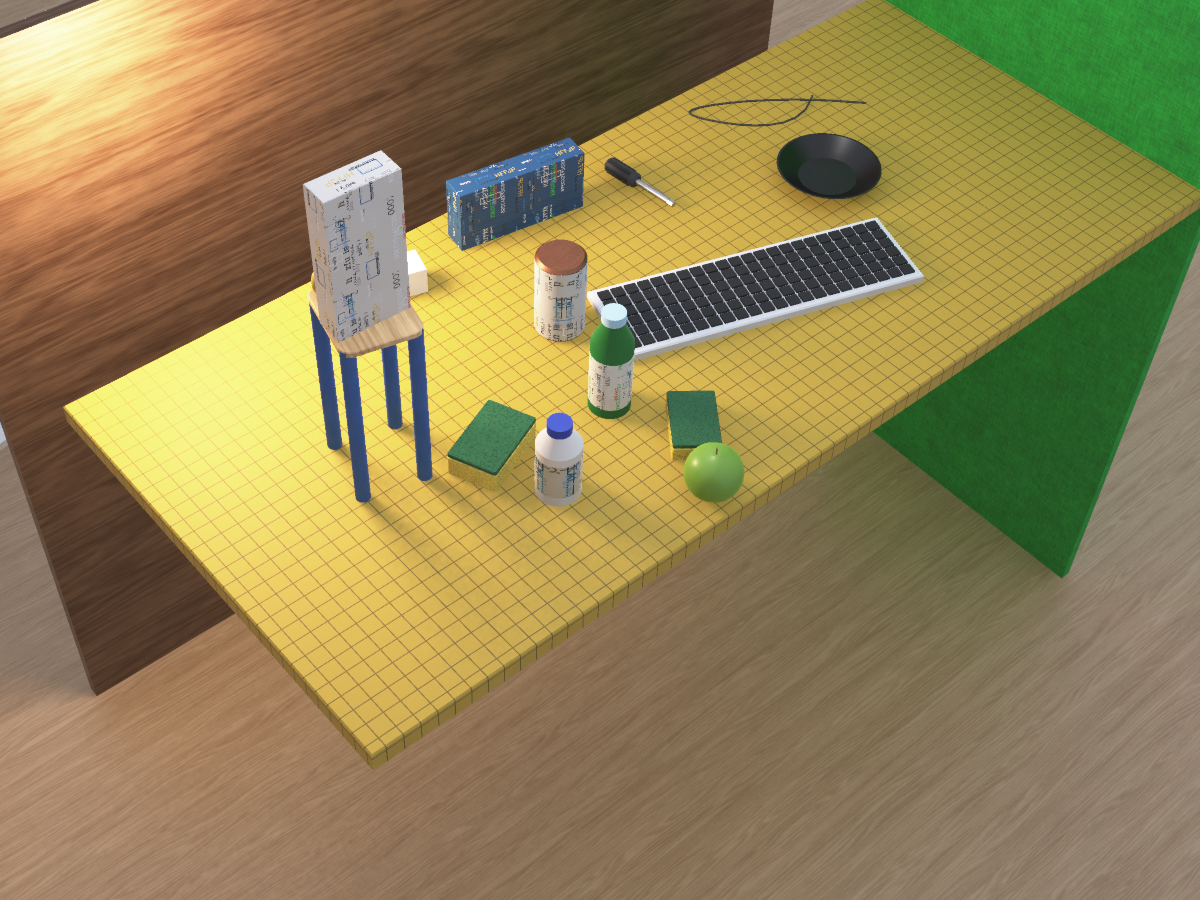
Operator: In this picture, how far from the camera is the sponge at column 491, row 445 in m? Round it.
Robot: About 2.0 meters.
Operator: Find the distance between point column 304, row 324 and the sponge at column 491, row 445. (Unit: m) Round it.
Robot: ~0.3 meters
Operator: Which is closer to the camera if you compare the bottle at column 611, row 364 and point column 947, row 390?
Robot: The bottle at column 611, row 364 is closer.
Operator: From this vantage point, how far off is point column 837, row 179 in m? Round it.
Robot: Close to 2.4 meters.
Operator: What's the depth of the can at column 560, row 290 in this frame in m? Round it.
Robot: The depth is 2.1 meters.
